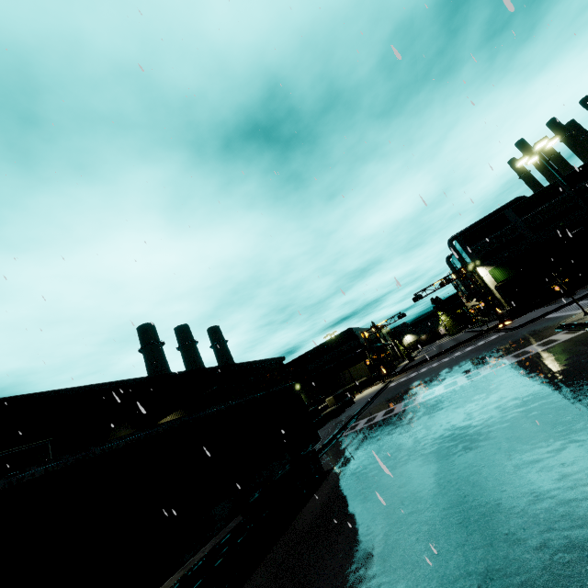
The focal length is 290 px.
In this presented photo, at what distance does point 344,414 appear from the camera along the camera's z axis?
27641mm

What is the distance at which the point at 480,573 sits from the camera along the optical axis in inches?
158

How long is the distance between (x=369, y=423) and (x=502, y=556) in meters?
15.7

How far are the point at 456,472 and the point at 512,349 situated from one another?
16.6 metres

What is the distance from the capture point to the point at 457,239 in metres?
50.0

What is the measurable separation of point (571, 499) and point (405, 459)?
5.53m

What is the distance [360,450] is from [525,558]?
33.4 ft

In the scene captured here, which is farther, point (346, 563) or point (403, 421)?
point (403, 421)

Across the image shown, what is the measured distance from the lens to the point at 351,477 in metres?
10.5

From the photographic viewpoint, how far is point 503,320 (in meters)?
37.4

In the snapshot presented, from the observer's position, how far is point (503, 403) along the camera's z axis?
10219 mm

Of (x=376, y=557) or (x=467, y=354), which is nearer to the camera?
(x=376, y=557)

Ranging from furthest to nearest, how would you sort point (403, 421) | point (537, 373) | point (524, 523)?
point (403, 421)
point (537, 373)
point (524, 523)

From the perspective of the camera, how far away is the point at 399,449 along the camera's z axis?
428 inches

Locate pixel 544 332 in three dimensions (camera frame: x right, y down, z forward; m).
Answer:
(17.23, 2.62, 20.23)

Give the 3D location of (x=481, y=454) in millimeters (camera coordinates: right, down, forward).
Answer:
(4706, 4015, 7363)

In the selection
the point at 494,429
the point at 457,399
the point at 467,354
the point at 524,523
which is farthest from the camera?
the point at 467,354

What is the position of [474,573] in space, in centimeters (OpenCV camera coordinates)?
(250, 387, 407)

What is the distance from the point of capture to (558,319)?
75.0 feet

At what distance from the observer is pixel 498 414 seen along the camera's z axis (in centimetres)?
942

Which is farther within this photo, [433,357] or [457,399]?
[433,357]

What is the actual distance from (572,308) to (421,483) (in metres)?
27.0

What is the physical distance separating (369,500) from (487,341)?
3097 centimetres
